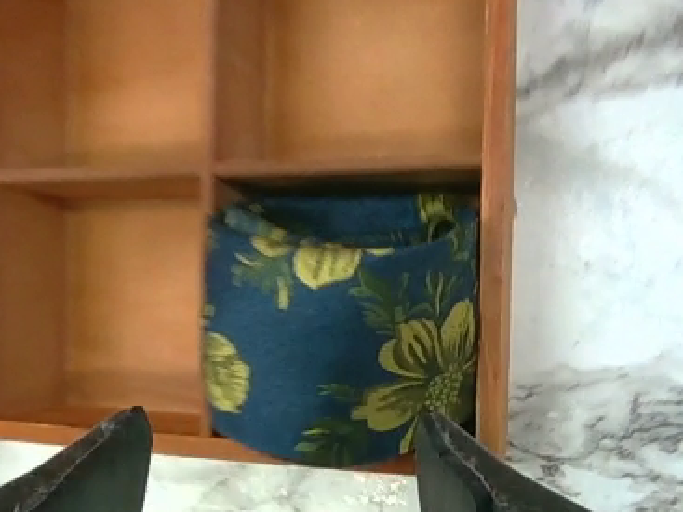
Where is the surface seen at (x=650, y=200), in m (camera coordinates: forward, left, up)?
(0.238, -0.098, 0.017)

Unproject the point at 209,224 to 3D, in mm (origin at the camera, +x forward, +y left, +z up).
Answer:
(200, 36, 8)

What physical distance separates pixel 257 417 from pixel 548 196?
12.3 centimetres

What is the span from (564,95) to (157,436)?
171 millimetres

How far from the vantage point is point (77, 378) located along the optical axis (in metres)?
0.283

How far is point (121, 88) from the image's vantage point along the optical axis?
0.939ft

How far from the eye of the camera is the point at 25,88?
0.875 feet

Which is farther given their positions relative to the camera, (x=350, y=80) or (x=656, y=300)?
(x=350, y=80)

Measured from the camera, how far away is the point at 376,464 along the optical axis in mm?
188

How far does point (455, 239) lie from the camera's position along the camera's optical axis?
0.589 feet

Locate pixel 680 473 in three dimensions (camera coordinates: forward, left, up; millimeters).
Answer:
(229, -107, -69)

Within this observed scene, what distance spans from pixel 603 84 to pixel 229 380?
0.153 meters

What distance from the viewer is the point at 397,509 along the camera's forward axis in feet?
0.820

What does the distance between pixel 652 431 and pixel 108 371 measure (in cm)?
19.7

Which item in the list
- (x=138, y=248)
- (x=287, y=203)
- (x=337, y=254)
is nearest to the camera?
(x=337, y=254)

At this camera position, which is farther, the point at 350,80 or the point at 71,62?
the point at 71,62

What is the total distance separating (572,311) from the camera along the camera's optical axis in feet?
0.791

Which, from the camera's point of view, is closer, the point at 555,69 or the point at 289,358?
the point at 289,358

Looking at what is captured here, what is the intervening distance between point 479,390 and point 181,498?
0.136 metres

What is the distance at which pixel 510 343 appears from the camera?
0.245 meters

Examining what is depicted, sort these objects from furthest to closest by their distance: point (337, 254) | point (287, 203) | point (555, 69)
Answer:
point (555, 69), point (287, 203), point (337, 254)

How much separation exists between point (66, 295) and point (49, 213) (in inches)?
1.29

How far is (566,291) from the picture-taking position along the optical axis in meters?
0.242
